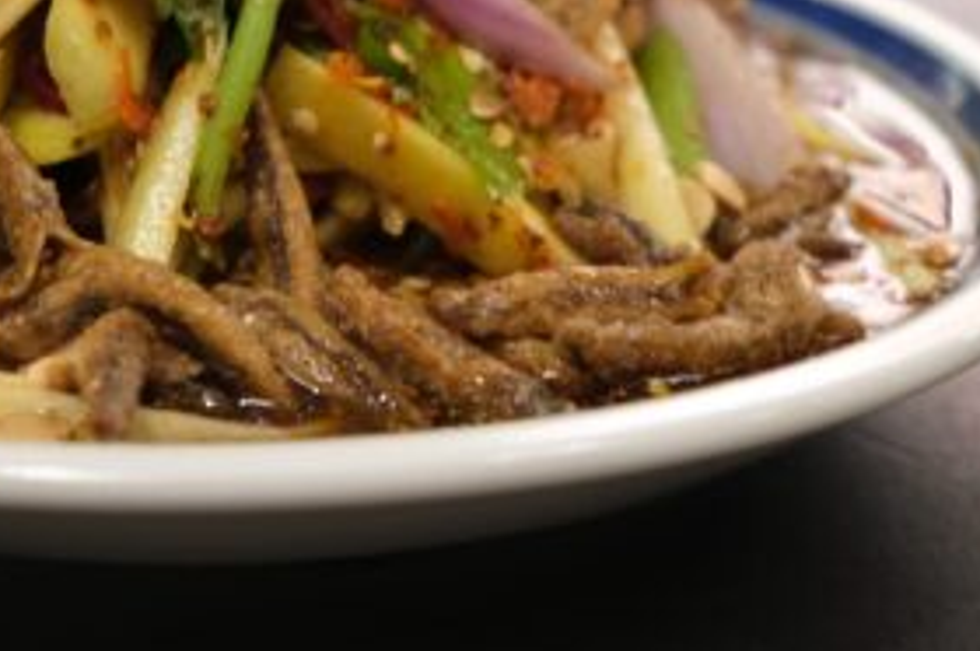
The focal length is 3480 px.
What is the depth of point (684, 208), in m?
0.501
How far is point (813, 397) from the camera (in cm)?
41.1
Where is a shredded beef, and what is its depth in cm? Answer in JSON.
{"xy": [656, 320], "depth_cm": 45.9}
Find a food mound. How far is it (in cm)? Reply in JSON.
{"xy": [148, 99], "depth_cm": 47.7}
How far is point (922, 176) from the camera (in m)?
0.522
